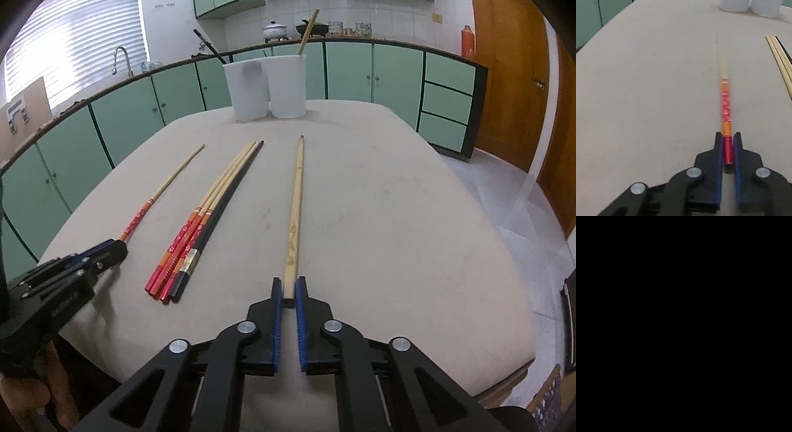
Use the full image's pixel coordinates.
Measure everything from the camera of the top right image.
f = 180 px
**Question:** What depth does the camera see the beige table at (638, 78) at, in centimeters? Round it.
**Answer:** 19 cm

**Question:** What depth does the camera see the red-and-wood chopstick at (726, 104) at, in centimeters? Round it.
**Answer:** 15 cm

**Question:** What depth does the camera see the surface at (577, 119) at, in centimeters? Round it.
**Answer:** 15 cm

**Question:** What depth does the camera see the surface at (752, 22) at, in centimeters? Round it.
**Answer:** 30 cm

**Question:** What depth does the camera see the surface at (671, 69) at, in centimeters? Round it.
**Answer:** 20 cm

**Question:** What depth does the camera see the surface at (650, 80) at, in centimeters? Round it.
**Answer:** 18 cm

